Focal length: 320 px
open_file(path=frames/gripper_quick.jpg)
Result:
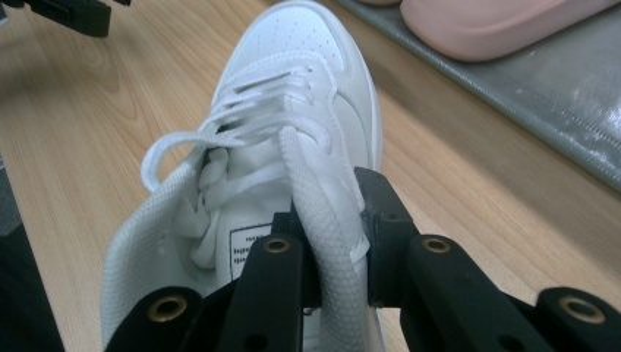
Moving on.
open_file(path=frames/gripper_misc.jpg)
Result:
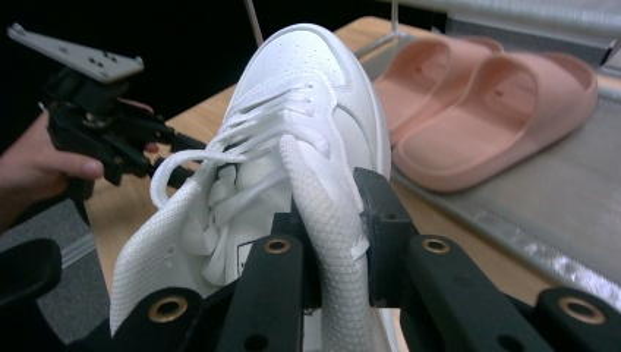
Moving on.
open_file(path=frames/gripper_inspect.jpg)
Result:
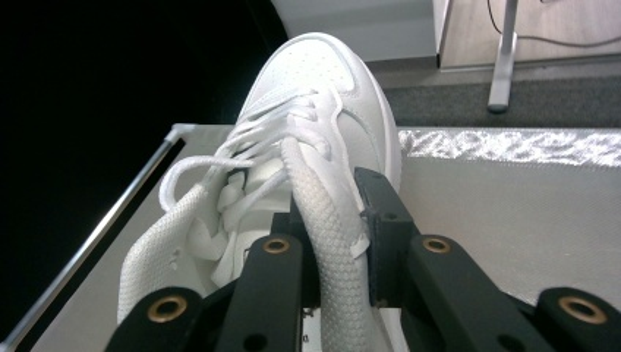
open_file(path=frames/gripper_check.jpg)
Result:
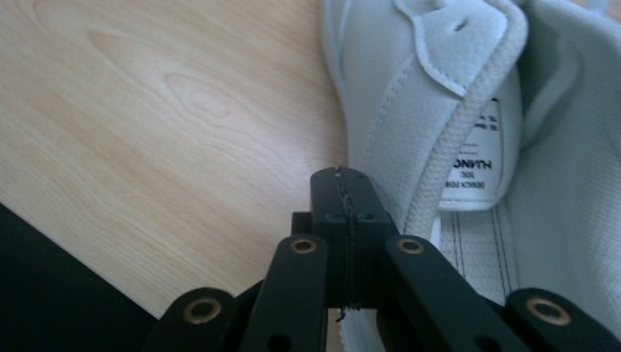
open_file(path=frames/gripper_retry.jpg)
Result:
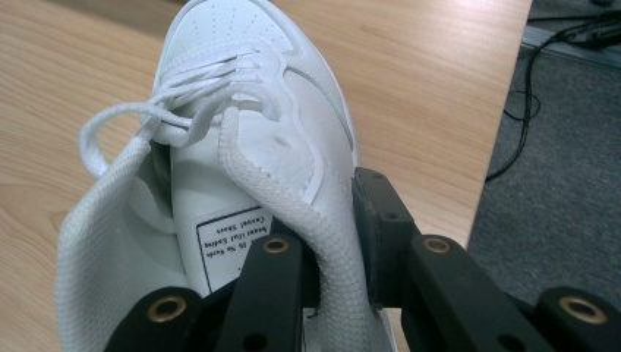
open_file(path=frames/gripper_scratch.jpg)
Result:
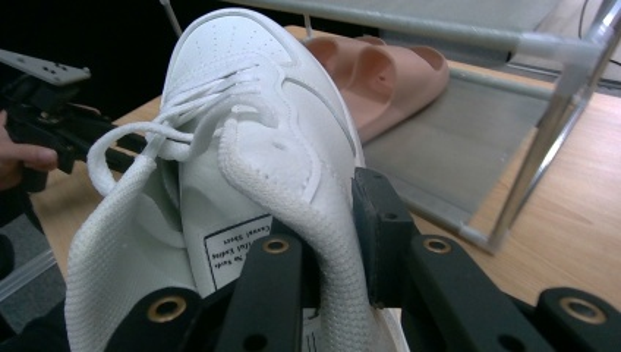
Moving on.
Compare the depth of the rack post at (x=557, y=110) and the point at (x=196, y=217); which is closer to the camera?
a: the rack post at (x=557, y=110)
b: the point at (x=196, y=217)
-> b: the point at (x=196, y=217)
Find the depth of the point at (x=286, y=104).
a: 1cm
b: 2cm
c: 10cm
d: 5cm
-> c: 10cm
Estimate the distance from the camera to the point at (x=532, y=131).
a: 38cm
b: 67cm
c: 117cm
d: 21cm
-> a: 38cm
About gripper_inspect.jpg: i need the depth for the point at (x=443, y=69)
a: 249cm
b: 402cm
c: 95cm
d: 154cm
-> d: 154cm
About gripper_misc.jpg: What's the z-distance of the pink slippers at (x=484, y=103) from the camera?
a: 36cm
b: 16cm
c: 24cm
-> a: 36cm
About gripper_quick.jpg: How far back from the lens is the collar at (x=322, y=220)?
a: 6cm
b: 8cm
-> b: 8cm
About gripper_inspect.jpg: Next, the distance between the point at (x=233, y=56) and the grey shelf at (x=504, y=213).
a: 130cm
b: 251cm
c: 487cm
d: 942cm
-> a: 130cm
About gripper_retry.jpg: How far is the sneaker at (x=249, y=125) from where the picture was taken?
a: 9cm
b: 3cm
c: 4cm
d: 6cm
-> a: 9cm
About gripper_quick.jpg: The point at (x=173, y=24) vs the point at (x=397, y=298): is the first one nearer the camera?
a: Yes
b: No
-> b: No
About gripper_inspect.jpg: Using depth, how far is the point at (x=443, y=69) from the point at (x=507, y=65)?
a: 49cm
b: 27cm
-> b: 27cm
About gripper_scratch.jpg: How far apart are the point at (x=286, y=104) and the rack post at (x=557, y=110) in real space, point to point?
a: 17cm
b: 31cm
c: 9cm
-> a: 17cm
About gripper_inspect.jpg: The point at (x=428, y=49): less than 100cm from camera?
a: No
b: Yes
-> a: No
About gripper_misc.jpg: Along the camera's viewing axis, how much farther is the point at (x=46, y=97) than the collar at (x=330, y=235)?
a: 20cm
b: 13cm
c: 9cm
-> a: 20cm
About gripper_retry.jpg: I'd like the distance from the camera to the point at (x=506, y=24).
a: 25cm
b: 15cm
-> a: 25cm
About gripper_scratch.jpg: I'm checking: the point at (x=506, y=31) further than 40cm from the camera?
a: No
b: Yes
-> a: No
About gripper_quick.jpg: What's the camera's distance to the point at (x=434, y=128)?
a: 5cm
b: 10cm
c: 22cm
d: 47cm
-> c: 22cm
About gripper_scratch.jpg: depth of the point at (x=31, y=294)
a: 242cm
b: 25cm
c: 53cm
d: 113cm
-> d: 113cm
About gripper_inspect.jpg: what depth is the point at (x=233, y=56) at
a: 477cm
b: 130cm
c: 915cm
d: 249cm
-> b: 130cm
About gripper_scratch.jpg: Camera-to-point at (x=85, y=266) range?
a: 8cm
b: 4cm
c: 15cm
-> a: 8cm
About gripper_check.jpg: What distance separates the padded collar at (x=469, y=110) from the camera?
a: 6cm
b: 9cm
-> b: 9cm
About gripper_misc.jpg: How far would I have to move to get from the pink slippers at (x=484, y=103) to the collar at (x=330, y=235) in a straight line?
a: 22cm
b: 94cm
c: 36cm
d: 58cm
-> c: 36cm
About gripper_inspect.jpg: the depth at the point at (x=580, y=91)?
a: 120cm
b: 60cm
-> a: 120cm
